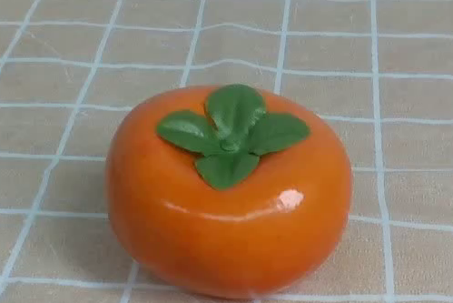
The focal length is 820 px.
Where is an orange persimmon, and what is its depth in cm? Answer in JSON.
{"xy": [228, 189], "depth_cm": 26.8}
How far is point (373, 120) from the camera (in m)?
0.386
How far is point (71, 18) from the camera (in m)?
0.471
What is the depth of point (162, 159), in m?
0.275
